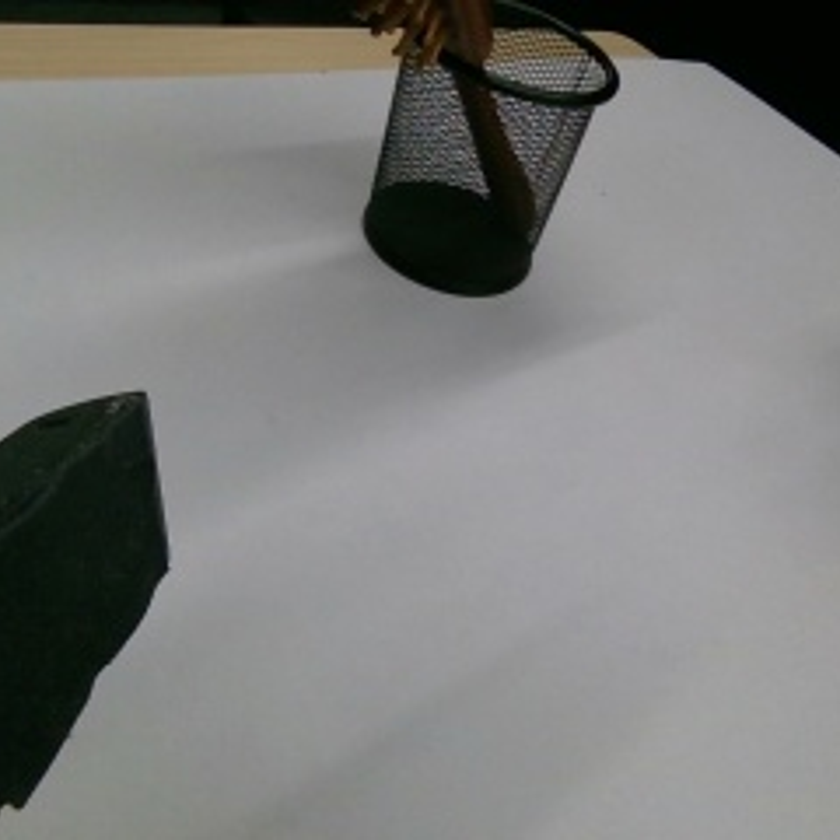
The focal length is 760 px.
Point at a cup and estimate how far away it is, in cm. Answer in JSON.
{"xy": [484, 124], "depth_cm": 28.4}
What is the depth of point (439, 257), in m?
0.33
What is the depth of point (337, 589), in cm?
22.7
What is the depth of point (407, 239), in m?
0.33
